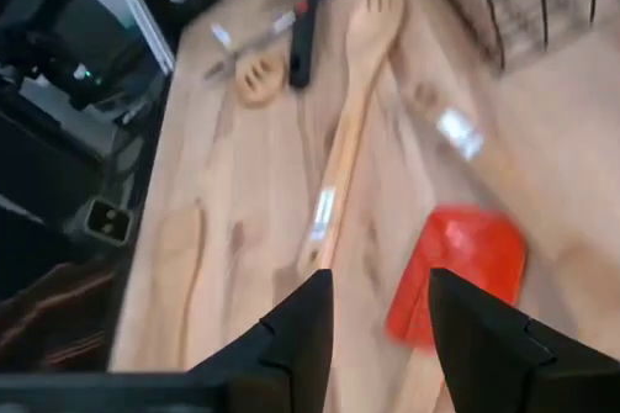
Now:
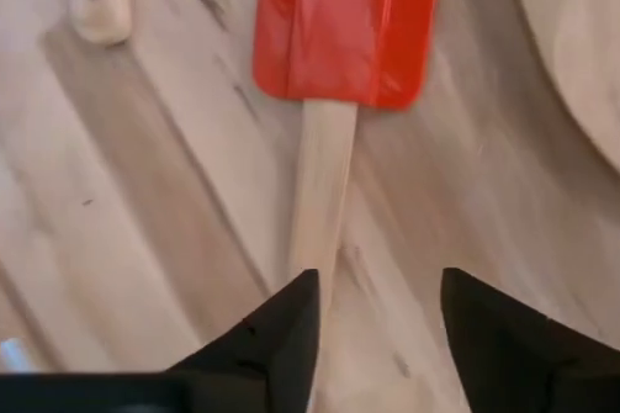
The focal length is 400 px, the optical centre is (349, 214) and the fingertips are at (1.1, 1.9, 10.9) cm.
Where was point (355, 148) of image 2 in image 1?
[440, 391]
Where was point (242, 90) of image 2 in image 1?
[376, 334]
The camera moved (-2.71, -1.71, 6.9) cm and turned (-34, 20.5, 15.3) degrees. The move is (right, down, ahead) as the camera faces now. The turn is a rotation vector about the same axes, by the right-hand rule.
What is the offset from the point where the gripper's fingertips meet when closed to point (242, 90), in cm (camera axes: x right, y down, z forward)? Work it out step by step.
Same point in image 1: (376, 334)
Lens distortion: small, but the shift is too small to rely on once the turn is undone
Depth ≈ 15.2 cm
Right of the camera = (x − centre x) × depth ÷ focal length = (242 − 349) × 15.2 ÷ 400 = -4.1 cm
Down from the camera = (y − centre y) × depth ÷ focal length = (90 − 214) × 15.2 ÷ 400 = -4.7 cm
Offset = (right, down, depth) − fingertips = (-4.1, -4.7, 15.2) − (1.1, 1.9, 10.9) = (-5.2, -6.6, 4.3) cm
Is that point where the fingertips would close? no
